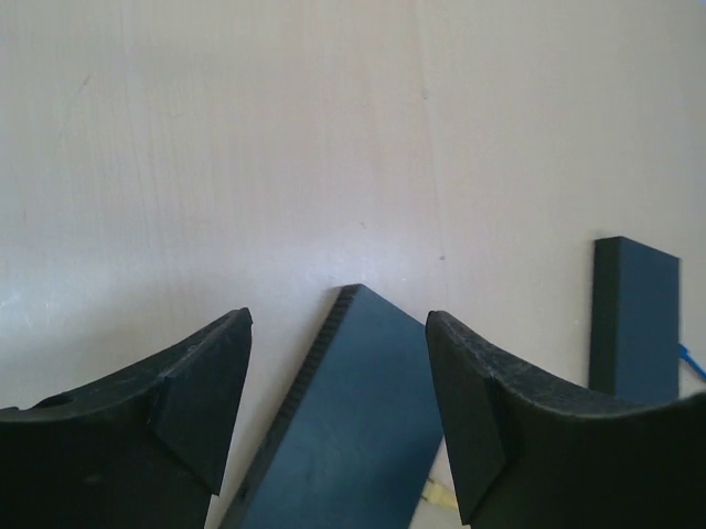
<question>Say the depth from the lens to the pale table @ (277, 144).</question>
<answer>0.259 m</answer>
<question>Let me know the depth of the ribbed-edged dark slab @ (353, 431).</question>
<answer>0.239 m</answer>
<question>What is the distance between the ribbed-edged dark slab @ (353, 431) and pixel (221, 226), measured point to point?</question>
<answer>0.136 m</answer>
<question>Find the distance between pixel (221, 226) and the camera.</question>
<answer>0.240 m</answer>
